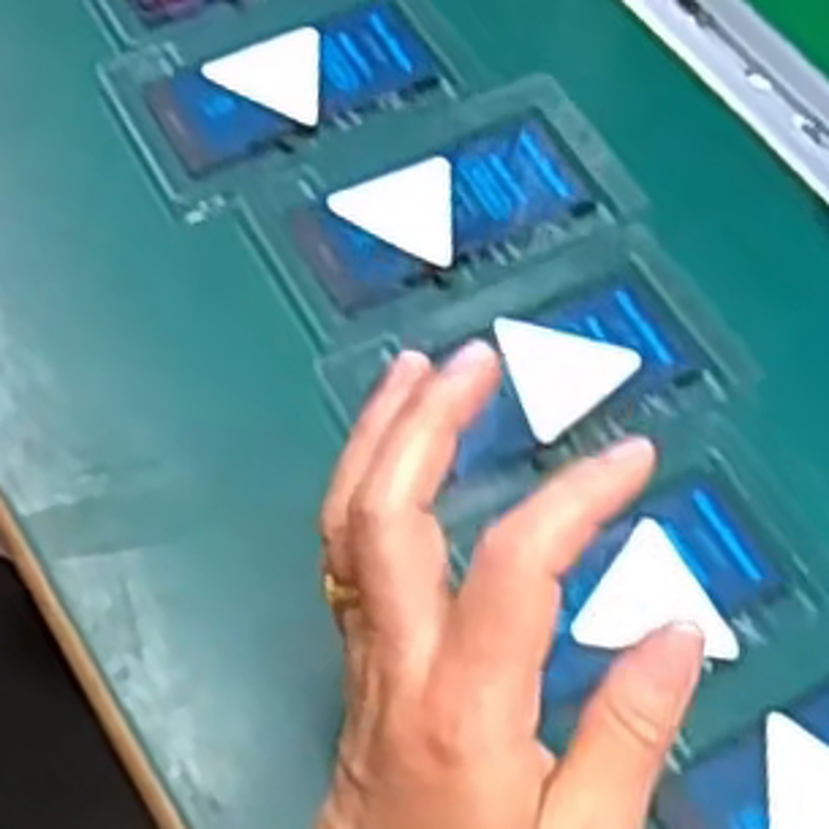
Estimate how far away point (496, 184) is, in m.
0.57
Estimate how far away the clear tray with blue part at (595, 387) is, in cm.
52.7
